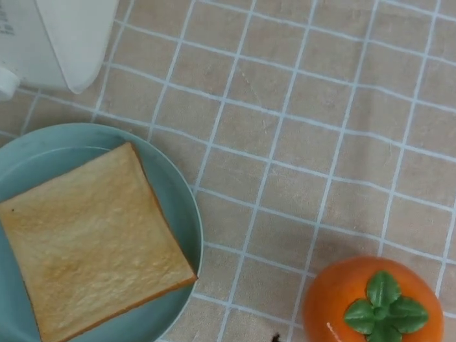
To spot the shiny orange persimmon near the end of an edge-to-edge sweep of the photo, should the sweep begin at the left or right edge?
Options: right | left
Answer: left
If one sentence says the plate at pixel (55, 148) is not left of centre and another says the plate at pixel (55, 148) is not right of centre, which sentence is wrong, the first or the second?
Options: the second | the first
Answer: the first
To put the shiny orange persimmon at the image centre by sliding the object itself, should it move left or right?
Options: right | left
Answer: left
